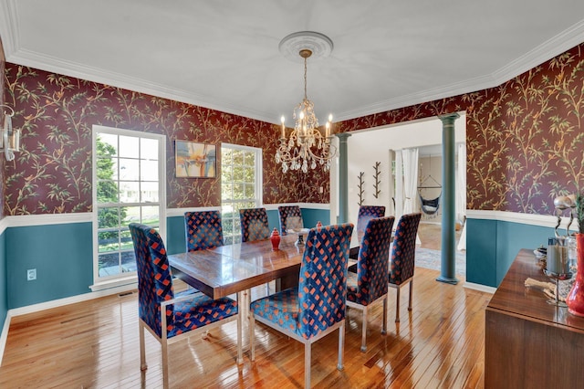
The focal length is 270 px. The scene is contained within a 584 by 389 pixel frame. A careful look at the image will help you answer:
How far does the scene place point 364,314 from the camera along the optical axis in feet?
7.07

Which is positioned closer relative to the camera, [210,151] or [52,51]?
[52,51]

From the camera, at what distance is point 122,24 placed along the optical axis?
7.35 ft

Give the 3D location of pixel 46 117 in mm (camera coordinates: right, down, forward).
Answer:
(-2614, -823, 2916)

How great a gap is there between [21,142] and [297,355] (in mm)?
3367

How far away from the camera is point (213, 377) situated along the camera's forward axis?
73.6 inches

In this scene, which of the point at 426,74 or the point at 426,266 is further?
the point at 426,266

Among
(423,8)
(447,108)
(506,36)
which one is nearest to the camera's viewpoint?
(423,8)

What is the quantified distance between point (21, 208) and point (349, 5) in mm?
3625

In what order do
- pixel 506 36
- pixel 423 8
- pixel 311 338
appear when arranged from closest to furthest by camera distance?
1. pixel 311 338
2. pixel 423 8
3. pixel 506 36

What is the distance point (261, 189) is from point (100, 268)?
2631mm

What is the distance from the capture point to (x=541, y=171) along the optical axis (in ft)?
9.37

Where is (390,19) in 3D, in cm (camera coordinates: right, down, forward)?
(78, -139, 218)

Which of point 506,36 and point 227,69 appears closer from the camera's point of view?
point 506,36

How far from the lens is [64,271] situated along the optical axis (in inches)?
119

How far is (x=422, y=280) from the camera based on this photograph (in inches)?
152

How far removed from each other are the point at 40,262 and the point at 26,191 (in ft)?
2.50

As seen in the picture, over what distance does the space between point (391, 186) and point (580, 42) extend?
4975 mm

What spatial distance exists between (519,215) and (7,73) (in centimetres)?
559

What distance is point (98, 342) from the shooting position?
7.53 ft

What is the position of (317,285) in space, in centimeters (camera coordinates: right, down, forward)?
(16, 57, 172)

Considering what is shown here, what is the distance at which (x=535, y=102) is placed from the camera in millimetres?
2916

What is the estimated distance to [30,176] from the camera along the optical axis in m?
2.83
